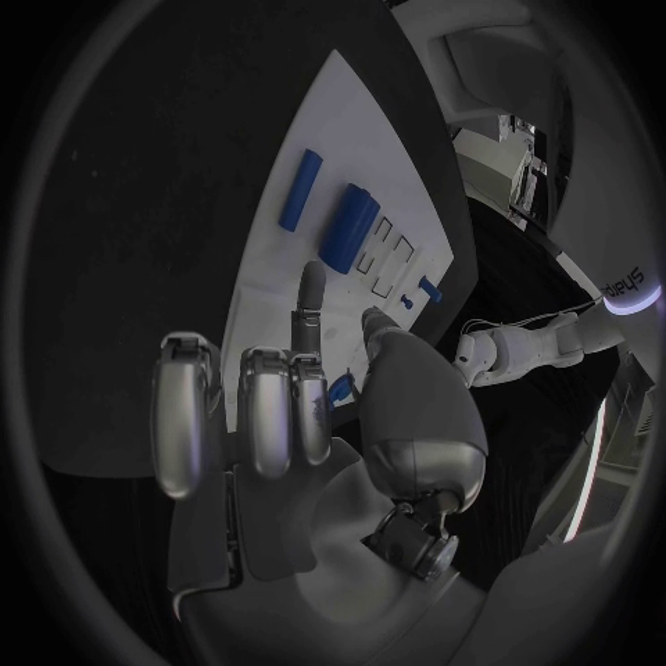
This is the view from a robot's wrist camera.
Q: Is the surface at (228, 340) at less than 300 millimeters from the camera?
A: yes
Q: Let me know the depth of the surface at (250, 340).
A: 174 millimeters
Q: Based on this photo, what's the distance between the surface at (225, 201) and the surface at (305, 124)?
A: 75 millimeters
Q: Need the farther of the surface at (335, 304) and the surface at (215, 221) from the camera.
A: the surface at (335, 304)
Q: Can you tell how far the surface at (305, 124) is from the camera?
A: 105 millimeters
Q: At what distance from the camera does the surface at (346, 407) appear?
A: 497 millimeters
